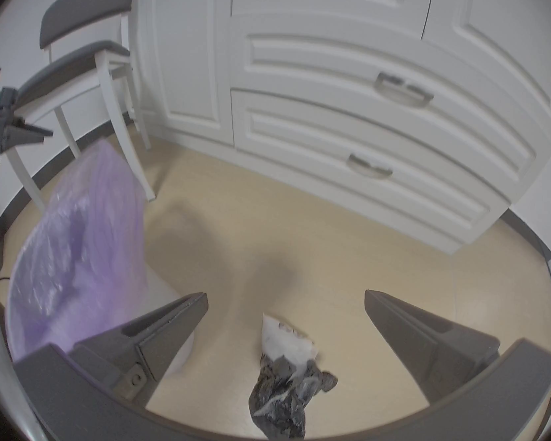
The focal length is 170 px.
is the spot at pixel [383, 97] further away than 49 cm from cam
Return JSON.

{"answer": false}

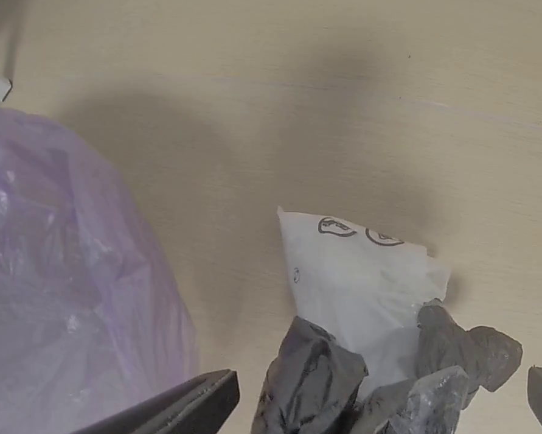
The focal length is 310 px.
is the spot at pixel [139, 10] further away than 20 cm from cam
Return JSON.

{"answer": true}

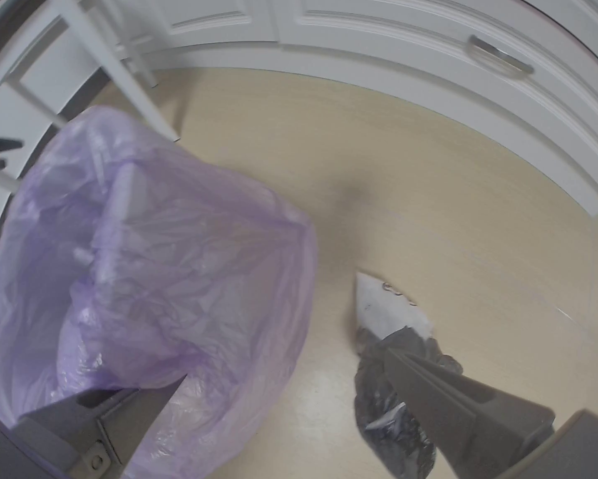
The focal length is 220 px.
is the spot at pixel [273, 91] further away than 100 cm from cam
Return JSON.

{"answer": false}

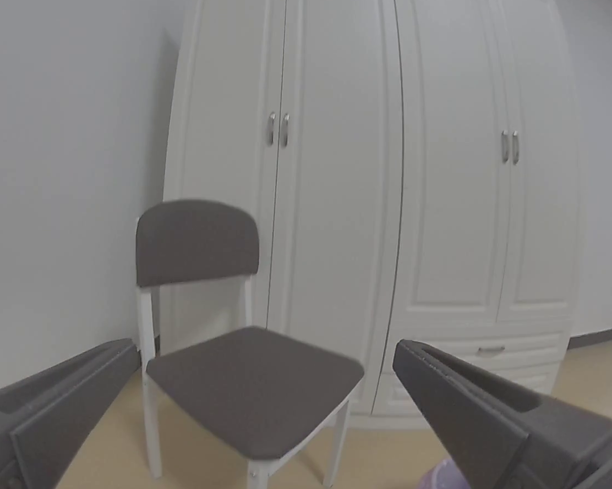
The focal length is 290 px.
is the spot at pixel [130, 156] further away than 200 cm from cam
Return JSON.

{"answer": false}

